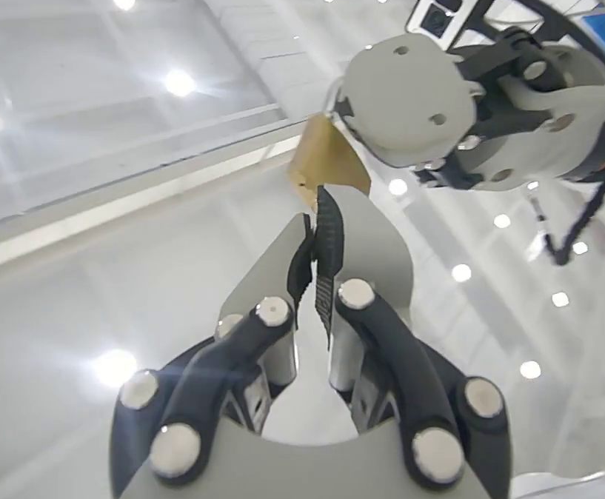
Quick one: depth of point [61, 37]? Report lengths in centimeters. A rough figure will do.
272 centimeters
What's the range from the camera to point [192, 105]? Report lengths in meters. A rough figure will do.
3.19 meters
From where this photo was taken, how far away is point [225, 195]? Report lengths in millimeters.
3034 millimeters
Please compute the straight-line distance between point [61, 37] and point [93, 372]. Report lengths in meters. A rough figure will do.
2.76 meters
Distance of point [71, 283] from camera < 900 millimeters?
no
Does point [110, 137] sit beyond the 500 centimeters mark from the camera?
no
